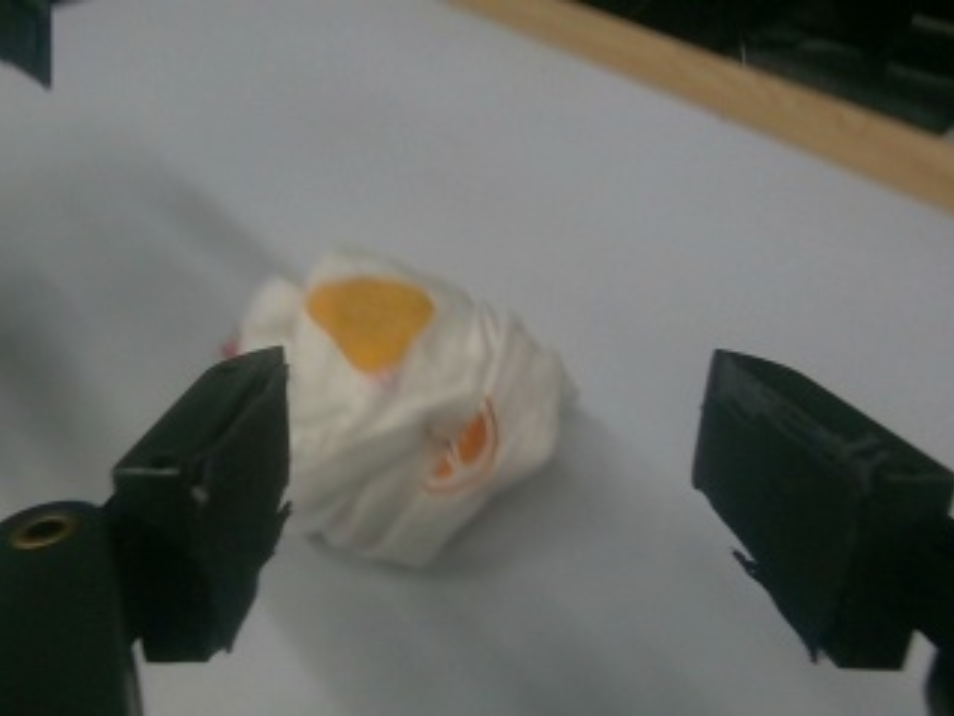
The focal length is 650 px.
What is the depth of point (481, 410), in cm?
15.8
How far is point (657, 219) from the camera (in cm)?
27.9
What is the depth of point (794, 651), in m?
0.168
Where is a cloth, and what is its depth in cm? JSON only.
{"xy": [430, 392], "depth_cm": 15.3}
